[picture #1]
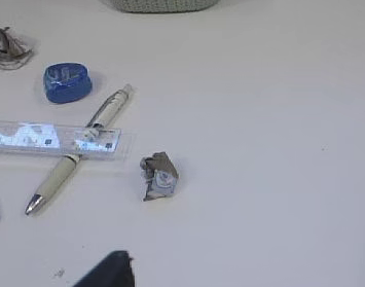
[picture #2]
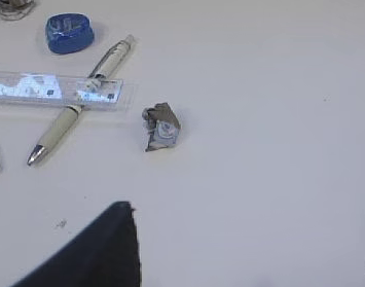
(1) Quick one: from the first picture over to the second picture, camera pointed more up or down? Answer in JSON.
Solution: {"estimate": "down"}
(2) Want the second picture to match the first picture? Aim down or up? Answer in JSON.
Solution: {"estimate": "up"}
